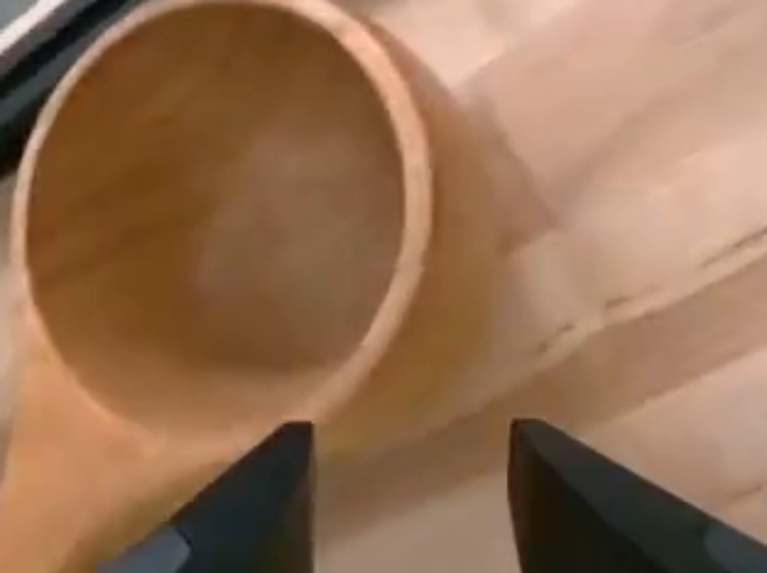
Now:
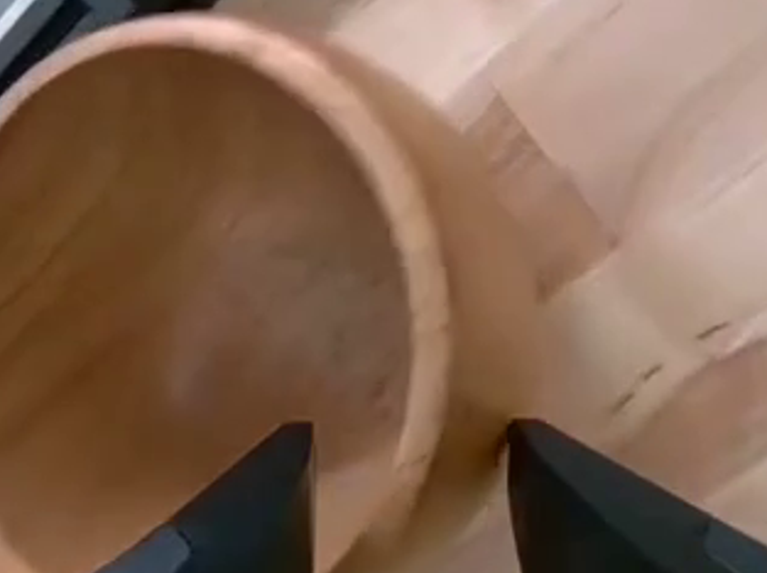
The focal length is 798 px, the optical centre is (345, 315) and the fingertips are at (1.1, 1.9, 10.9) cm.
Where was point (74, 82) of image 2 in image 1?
[188, 19]
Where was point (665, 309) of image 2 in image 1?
[584, 280]
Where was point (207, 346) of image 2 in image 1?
[233, 251]
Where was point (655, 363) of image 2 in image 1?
[569, 321]
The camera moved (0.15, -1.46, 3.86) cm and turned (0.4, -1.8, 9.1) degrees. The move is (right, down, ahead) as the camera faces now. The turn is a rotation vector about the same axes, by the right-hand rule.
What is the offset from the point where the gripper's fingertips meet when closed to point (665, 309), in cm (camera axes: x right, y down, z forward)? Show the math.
Same point in image 1: (584, 280)
Lens distortion: small
Corrected for the turn = (584, 280) rotated by (-0.4, 1.8, -9.1) degrees = (603, 246)
Disparity in y = 246 - 309 = -63 px
Pixels from centre = 246 - 315 = -69 px
Depth = (focal length * move down - pixels from centre * move ahead) / disparity = (798 * (-1.46) - (-69) * 3.86) / (-63) = (-1165.08 - (-266.34)) / (-63) = -898.74 / (-63) = 14.3 cm
Right of the camera = (x - centre x) * depth / focal length = (665 - 345) * 14.3 / 798 = 5.7 cm
Down from the camera = (y - centre y) * depth / focal length = (309 - 315) * 14.3 / 798 = -0.1 cm
Offset = (right, down, depth) - fingertips = (5.7, -0.1, 14.3) - (1.1, 1.9, 10.9) = (4.6, -2.0, 3.4) cm
Would the fingertips close on that exact spot? no
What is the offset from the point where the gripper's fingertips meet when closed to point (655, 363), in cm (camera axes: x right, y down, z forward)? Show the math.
Same point in image 1: (569, 321)
Lens distortion: small
Corrected for the turn = (569, 321) rotated by (-0.4, 1.8, -9.1) degrees = (595, 289)
Disparity in y = 289 - 363 = -74 px
Pixels from centre = 289 - 315 = -26 px
Depth = (focal length * move down - pixels from centre * move ahead) / disparity = (798 * (-1.46) - (-26) * 3.86) / (-74) = (-1165.08 - (-100.36)) / (-74) = -1064.72 / (-74) = 14.4 cm
Right of the camera = (x - centre x) * depth / focal length = (655 - 345) * 14.4 / 798 = 5.6 cm
Down from the camera = (y - centre y) * depth / focal length = (363 - 315) * 14.4 / 798 = 0.9 cm
Offset = (right, down, depth) - fingertips = (5.6, 0.9, 14.4) - (1.1, 1.9, 10.9) = (4.5, -1.0, 3.5) cm
Would the fingertips close on that exact spot? no
